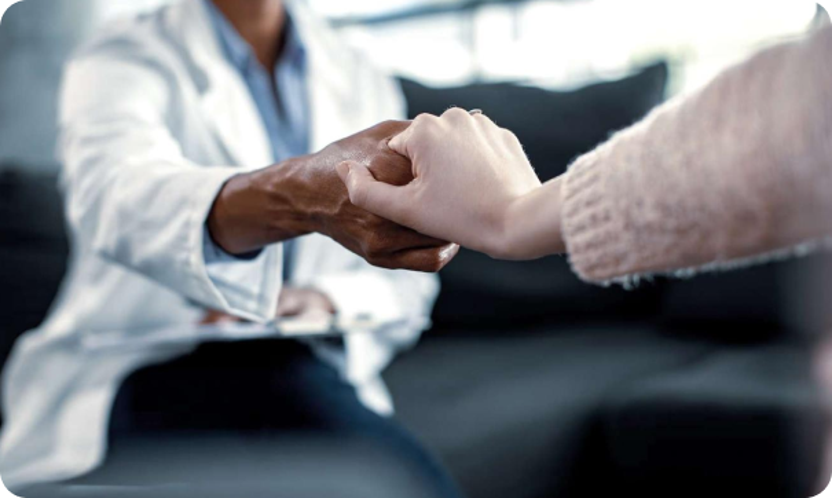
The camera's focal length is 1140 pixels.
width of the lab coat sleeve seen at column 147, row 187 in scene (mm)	170
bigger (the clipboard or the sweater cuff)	clipboard
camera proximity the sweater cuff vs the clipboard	sweater cuff
